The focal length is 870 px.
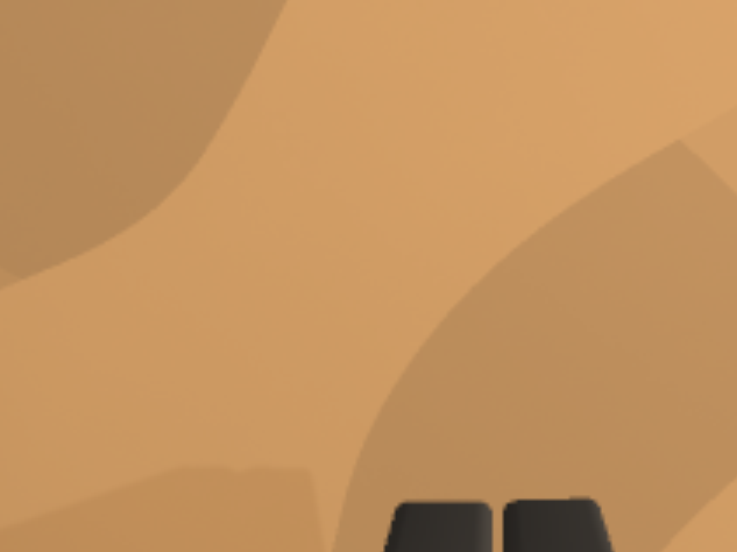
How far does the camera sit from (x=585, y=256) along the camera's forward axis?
0.097 meters

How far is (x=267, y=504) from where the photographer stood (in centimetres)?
11.5

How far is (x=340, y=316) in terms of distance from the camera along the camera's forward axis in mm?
102

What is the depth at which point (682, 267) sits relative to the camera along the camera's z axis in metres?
0.097

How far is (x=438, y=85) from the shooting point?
90 millimetres

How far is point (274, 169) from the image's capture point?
94 mm

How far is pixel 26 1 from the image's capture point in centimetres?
8.7

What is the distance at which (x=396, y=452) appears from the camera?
110mm
